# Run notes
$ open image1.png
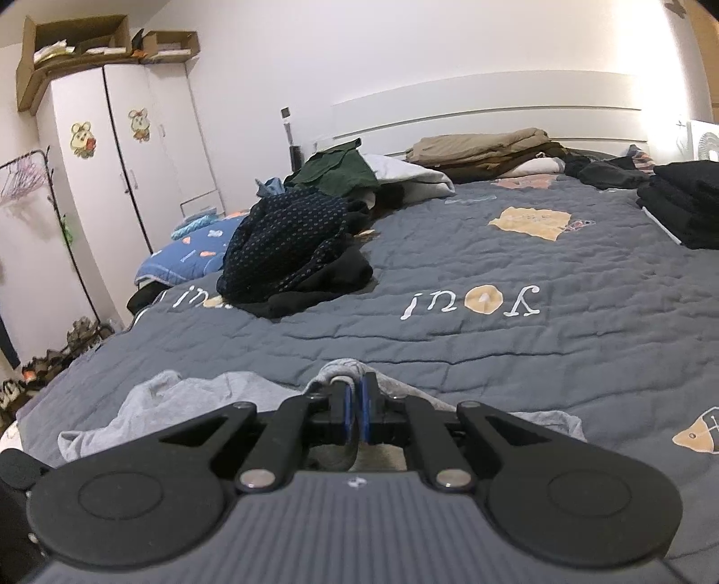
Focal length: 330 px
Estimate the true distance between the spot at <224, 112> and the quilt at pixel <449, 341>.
2.427m
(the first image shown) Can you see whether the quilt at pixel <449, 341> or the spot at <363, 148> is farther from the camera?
the spot at <363, 148>
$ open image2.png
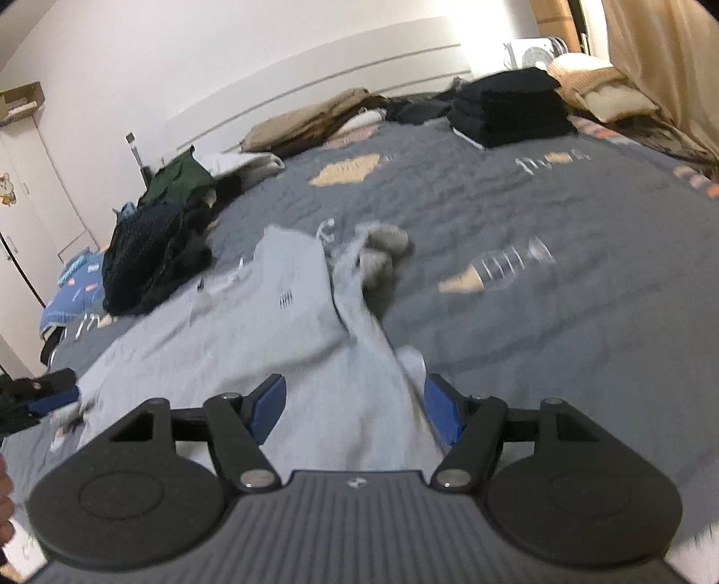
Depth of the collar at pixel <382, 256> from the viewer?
0.375m
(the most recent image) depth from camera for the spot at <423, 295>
0.356m
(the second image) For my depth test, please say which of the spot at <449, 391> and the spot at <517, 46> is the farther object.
the spot at <517, 46>
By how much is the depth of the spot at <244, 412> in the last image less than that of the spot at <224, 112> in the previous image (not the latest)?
1.944m
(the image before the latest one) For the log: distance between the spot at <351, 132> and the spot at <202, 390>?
1.735m
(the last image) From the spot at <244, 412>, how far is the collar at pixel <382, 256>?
0.301m
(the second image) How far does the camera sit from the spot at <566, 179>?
0.449m
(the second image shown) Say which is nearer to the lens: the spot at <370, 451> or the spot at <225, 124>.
the spot at <370, 451>
